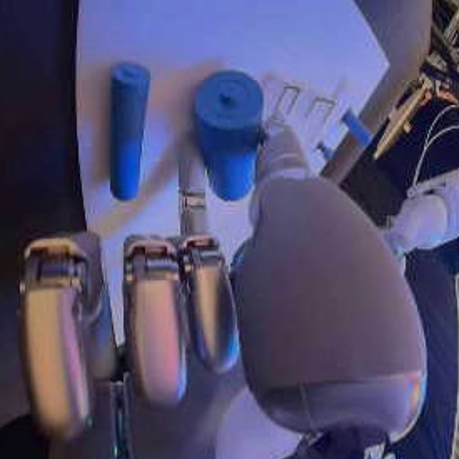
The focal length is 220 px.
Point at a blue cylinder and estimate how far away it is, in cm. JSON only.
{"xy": [129, 129], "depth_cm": 7.6}
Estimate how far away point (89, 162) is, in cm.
8.8
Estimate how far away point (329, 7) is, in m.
0.121
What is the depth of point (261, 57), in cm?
11.7
